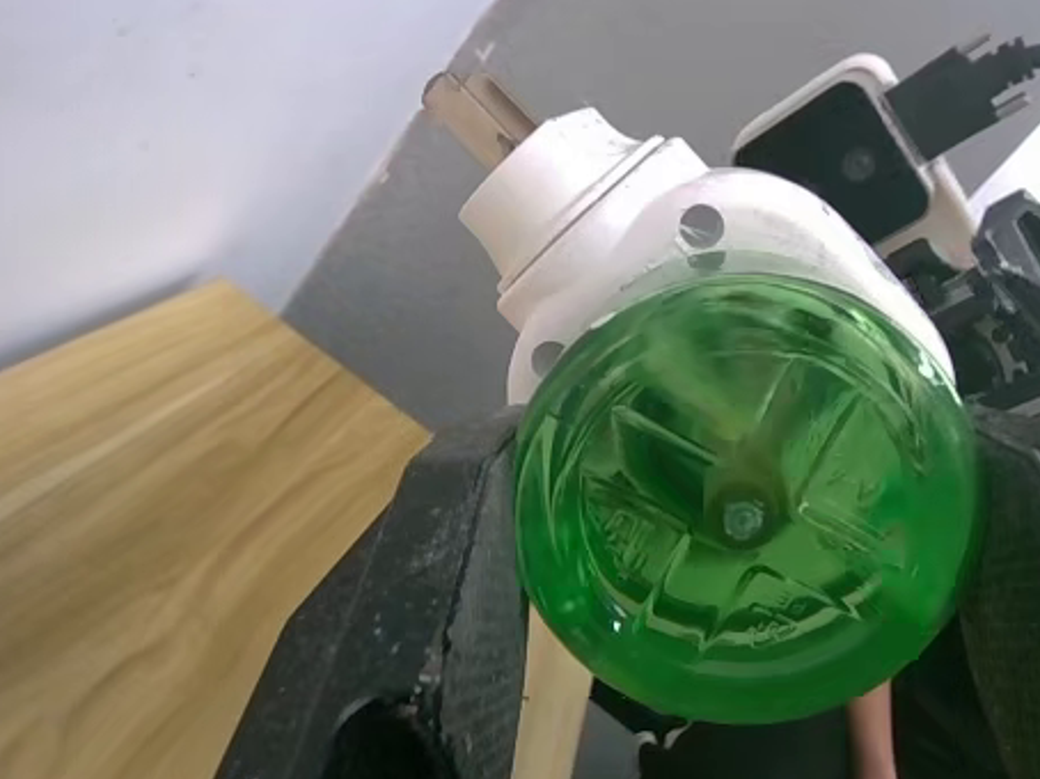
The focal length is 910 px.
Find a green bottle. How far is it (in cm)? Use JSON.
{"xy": [745, 475], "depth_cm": 9.0}
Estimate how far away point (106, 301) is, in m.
0.452
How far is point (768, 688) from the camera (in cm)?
8.9
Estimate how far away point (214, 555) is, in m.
0.352
